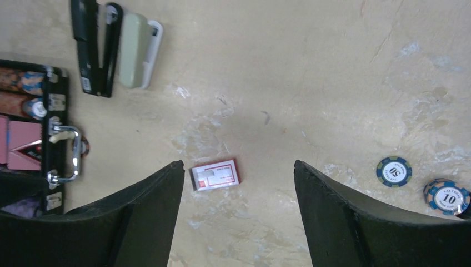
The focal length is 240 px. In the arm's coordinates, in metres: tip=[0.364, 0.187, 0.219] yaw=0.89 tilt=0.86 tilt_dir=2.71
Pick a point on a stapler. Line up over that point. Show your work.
Stapler: at (97, 64)
Going straight down, the gripper lands at: (278, 157)
Gap right in the image ≈ -0.276 m
Gap up in the image ≈ 0.143 m
Image right, in the arm's axes = (cos(yaw), sin(yaw)) = (cos(0.89), sin(0.89)) = (0.629, 0.777)
Image up, in the arm's axes = (-sin(yaw), cos(yaw)) = (-0.777, 0.629)
Move = gap right × image right + gap up × image up = -0.276 × (0.629, 0.777) + 0.143 × (-0.777, 0.629) = (-0.285, -0.125) m
New position = tip + move = (0.364, 0.187) + (-0.285, -0.125) = (0.079, 0.062) m
Distance to move = √((-0.285)² + (-0.125)²) = 0.311 m
Lined up already (within 0.02 m)? 0.311 ≥ 0.02, so no
